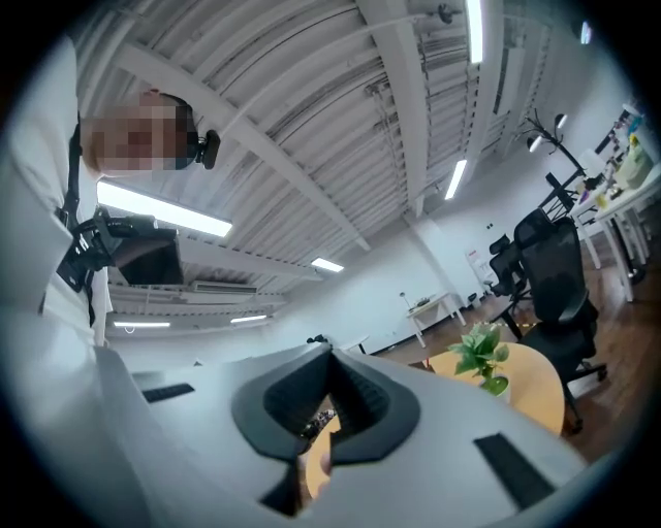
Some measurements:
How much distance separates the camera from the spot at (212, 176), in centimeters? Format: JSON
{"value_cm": 133}

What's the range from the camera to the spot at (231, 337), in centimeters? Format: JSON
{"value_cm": 468}

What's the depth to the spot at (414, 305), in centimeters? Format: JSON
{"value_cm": 342}

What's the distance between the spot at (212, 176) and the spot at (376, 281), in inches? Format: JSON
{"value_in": 162}

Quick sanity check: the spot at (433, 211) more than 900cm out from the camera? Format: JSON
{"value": false}

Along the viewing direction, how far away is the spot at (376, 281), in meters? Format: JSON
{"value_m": 4.19}

